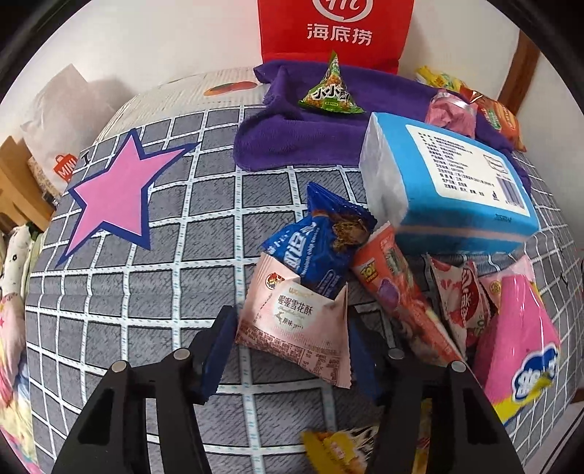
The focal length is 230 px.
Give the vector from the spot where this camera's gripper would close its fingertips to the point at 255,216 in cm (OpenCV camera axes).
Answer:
(-2.2, -6.1, 2.3)

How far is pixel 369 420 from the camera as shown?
9.3 cm

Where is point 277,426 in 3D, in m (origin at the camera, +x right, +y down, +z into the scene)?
(-0.006, 0.093, 0.094)

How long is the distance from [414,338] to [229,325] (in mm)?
96

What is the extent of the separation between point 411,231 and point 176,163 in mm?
201

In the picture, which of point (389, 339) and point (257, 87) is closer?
point (389, 339)

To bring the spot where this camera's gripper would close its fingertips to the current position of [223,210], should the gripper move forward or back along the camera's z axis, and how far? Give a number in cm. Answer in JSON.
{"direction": "forward", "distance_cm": 2.6}

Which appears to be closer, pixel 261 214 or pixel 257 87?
pixel 261 214

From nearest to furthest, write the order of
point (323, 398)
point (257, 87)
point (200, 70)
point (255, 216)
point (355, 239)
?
1. point (323, 398)
2. point (355, 239)
3. point (255, 216)
4. point (257, 87)
5. point (200, 70)

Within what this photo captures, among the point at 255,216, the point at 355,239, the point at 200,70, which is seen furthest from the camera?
the point at 200,70

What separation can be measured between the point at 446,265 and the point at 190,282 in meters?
0.160

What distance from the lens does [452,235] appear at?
0.114m

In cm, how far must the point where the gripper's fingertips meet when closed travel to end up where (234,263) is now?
4.4

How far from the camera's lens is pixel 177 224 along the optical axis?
15.2cm

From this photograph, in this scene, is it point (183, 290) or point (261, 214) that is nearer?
point (183, 290)

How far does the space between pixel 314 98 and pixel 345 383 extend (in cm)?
24.8

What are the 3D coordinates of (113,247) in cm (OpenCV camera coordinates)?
(-14.2, -0.5, 14.2)

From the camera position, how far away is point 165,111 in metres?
0.237

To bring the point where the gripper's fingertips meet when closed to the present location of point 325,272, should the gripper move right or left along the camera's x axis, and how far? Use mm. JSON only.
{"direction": "right", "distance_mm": 21}

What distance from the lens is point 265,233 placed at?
0.148 metres

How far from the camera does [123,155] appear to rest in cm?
19.3

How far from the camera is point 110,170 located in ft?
0.607

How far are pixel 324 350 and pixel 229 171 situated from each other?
15.2cm

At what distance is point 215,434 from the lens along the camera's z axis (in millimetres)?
90

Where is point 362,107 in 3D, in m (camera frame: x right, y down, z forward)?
(0.094, -0.184, 0.227)

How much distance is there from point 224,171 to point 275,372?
155mm

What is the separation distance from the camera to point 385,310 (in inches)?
4.56
